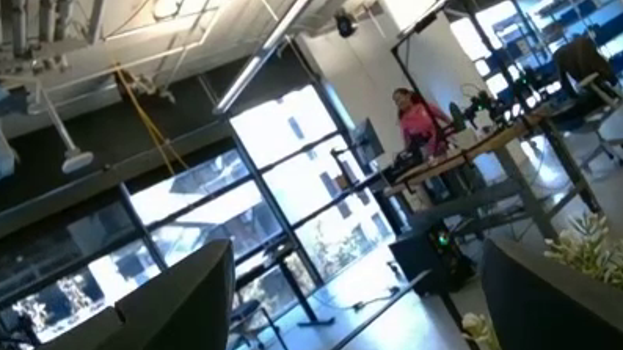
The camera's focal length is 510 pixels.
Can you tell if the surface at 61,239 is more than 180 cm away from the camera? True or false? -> True.
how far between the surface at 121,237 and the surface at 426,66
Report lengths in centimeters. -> I'd say 306.6 cm.
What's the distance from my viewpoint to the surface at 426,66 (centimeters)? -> 453.0 cm or so.
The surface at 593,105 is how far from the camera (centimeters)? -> Maybe 336.4 cm.
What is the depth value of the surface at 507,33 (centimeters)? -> That's 448.0 cm.
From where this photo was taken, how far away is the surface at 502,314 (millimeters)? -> It's 95 mm away.
